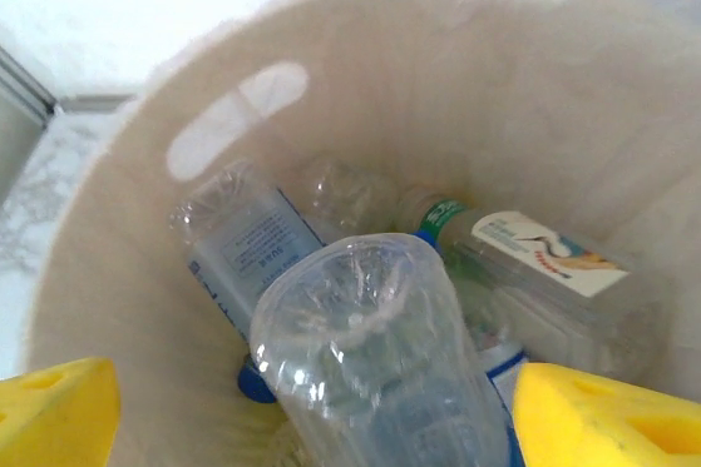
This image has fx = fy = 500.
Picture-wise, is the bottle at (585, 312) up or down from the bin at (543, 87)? down
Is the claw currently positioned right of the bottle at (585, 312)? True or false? false
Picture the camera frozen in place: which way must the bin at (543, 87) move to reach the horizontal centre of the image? left
